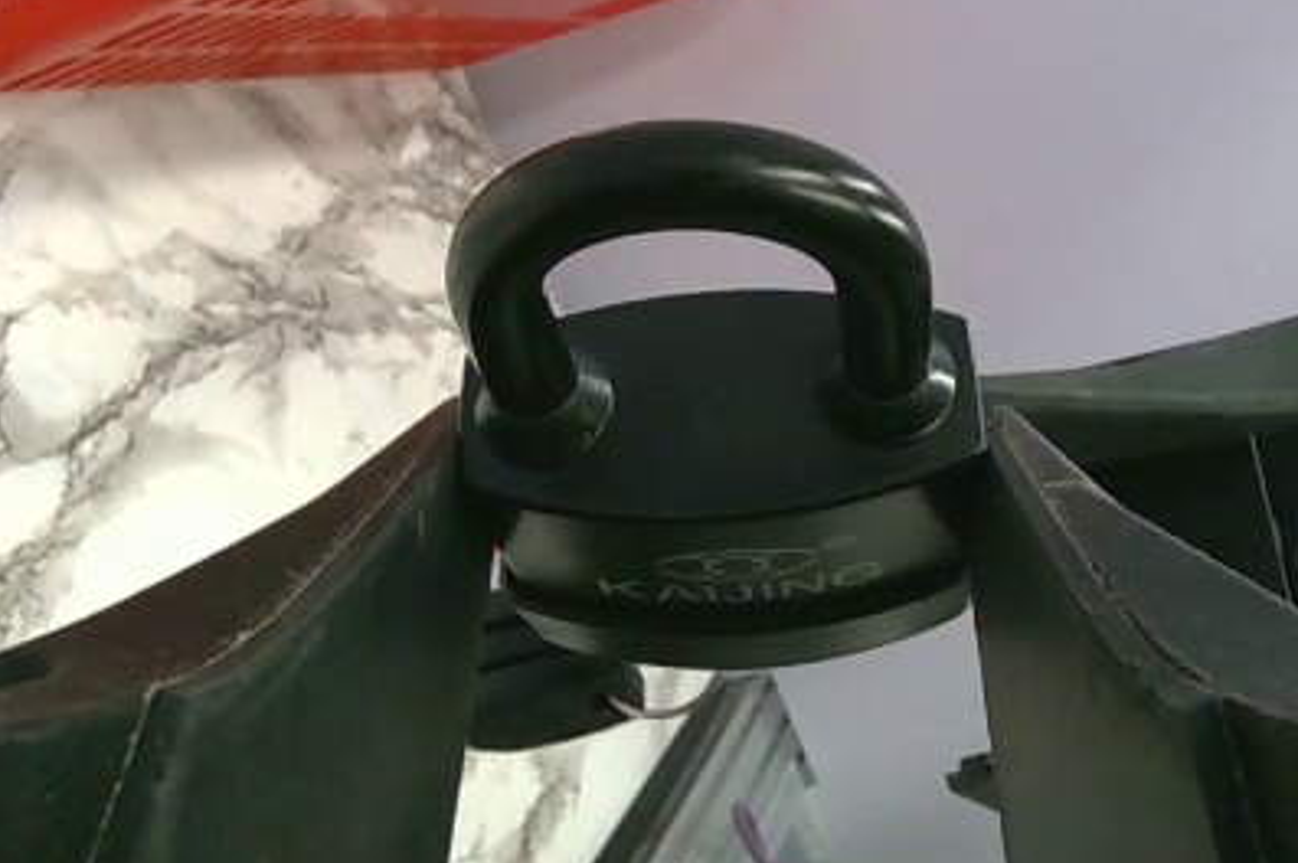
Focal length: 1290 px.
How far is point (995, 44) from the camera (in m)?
0.796
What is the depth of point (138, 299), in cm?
52.1
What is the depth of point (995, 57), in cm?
79.7
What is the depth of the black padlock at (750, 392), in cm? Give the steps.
True span: about 5.1 cm
Endpoints: (465, 408), (975, 380)
Apparent span = sqrt((975 - 465)^2 + (408 - 380)^2) = 511 px
Depth = focal length * true span / apparent span = 1290 * 5.1 / 511 = 12.9 cm
